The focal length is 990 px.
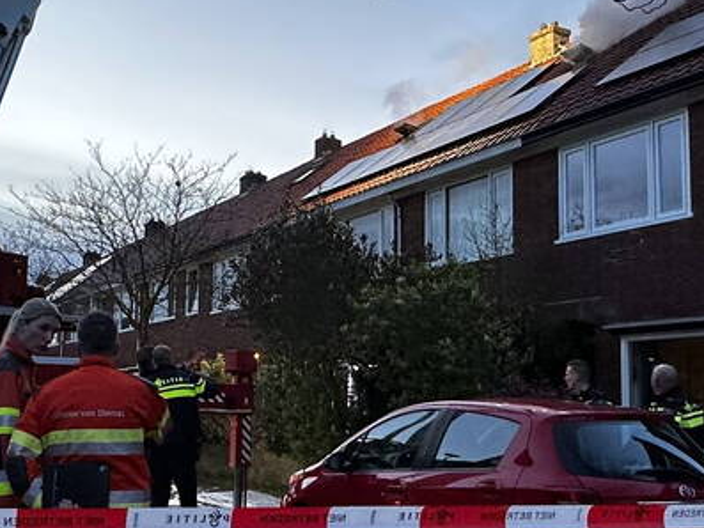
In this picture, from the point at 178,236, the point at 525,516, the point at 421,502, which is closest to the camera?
the point at 525,516

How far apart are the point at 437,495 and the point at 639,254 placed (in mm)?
7317

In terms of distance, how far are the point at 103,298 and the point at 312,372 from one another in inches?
417

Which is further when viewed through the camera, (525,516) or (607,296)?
(607,296)

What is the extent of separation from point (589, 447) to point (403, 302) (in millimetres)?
6030

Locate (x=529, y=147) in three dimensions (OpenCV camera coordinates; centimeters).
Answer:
(257, -168, 1482)

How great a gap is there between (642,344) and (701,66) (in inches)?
135

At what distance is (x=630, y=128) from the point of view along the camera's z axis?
13.4m

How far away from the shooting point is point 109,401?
14.1 feet

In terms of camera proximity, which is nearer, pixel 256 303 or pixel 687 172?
pixel 687 172

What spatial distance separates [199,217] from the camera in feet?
83.7

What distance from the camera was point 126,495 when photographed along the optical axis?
433 cm

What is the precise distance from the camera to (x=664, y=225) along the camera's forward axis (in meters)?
12.5

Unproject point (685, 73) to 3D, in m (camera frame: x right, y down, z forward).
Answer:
(4.00, -2.28, 12.38)

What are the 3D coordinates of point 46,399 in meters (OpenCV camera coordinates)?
(-1.35, 0.60, 4.28)

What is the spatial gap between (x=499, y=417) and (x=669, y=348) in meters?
6.75

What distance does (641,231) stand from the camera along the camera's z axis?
1286 centimetres

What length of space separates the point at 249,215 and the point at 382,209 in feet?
29.3

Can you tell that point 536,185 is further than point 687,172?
Yes

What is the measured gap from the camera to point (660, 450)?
603 centimetres

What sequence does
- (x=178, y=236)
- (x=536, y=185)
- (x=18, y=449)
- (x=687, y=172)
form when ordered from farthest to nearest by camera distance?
1. (x=178, y=236)
2. (x=536, y=185)
3. (x=687, y=172)
4. (x=18, y=449)

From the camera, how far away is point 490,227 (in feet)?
50.7

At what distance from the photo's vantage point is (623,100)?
13014 millimetres
